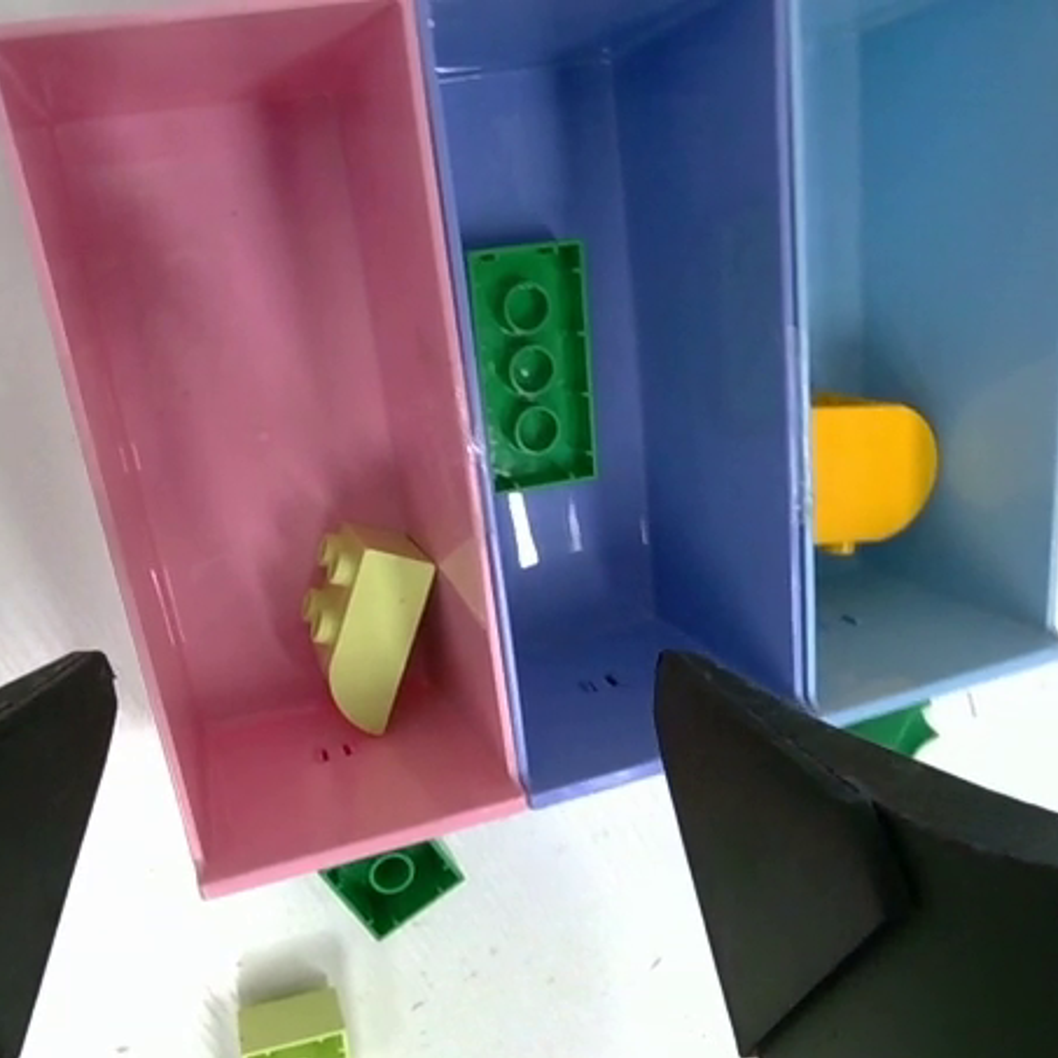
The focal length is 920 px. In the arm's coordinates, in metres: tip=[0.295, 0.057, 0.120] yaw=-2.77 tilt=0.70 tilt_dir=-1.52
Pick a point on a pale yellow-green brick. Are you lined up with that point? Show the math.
Pale yellow-green brick: at (370, 617)
Spot straight below the gripper: (292, 545)
Gap right in the picture ≈ 0.015 m
Gap up in the picture ≈ -0.012 m
Picture right, in the arm's axes = (cos(yaw), sin(yaw)) = (cos(-2.77), sin(-2.77)) = (-0.932, -0.363)
Picture up, in the arm's axes = (-sin(yaw), cos(yaw)) = (0.363, -0.932)
Move = gap right × picture right + gap up × picture up = 0.015 × (-0.932, -0.363) + (-0.012) × (0.363, -0.932) = (-0.018, 0.006) m
New position = tip + move = (0.295, 0.057) + (-0.018, 0.006) = (0.277, 0.063) m
Length of the move = √((-0.018)² + 0.006²) = 0.019 m
Lined up (within 0.02 m)? 0.019 < 0.02, so yes
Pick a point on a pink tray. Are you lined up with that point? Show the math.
Pink tray: at (197, 351)
Spot straight below the gripper: (292, 545)
Gap right in the picture ≈ -0.023 m
Gap up in the picture ≈ 0.052 m
Picture right, in the arm's axes = (cos(yaw), sin(yaw)) = (cos(-2.77), sin(-2.77)) = (-0.932, -0.363)
Picture up, in the arm's axes = (-sin(yaw), cos(yaw)) = (0.363, -0.932)
Move = gap right × picture right + gap up × picture up = -0.023 × (-0.932, -0.363) + 0.052 × (0.363, -0.932) = (0.040, -0.040) m
New position = tip + move = (0.295, 0.057) + (0.040, -0.040) = (0.335, 0.017) m
Length of the move = √(0.040² + (-0.040)²) = 0.057 m
Lined up (within 0.02 m)? 0.057 ≥ 0.02, so no
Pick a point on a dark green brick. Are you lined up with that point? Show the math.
Dark green brick: at (526, 363)
Spot straight below the gripper: (292, 545)
Gap right in the picture ≈ 0.062 m
Gap up in the picture ≈ 0.049 m
Picture right, in the arm's axes = (cos(yaw), sin(yaw)) = (cos(-2.77), sin(-2.77)) = (-0.932, -0.363)
Picture up, in the arm's axes = (-sin(yaw), cos(yaw)) = (0.363, -0.932)
Move = gap right × picture right + gap up × picture up = 0.062 × (-0.932, -0.363) + 0.049 × (0.363, -0.932) = (-0.040, -0.068) m
New position = tip + move = (0.295, 0.057) + (-0.040, -0.068) = (0.255, -0.011) m
Length of the move = √((-0.040)² + (-0.068)²) = 0.079 m
Lined up (within 0.02 m)? 0.079 ≥ 0.02, so no
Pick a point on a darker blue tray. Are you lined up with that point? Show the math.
Darker blue tray: at (687, 351)
Spot straight below the gripper: (292, 545)
Gap right in the picture ≈ 0.099 m
Gap up in the picture ≈ 0.052 m
Picture right, in the arm's axes = (cos(yaw), sin(yaw)) = (cos(-2.77), sin(-2.77)) = (-0.932, -0.363)
Picture up, in the arm's axes = (-sin(yaw), cos(yaw)) = (0.363, -0.932)
Move = gap right × picture right + gap up × picture up = 0.099 × (-0.932, -0.363) + 0.052 × (0.363, -0.932) = (-0.073, -0.084) m
New position = tip + move = (0.295, 0.057) + (-0.073, -0.084) = (0.222, -0.027) m
Length of the move = √((-0.073)² + (-0.084)²) = 0.111 m
Lined up (within 0.02 m)? 0.111 ≥ 0.02, so no
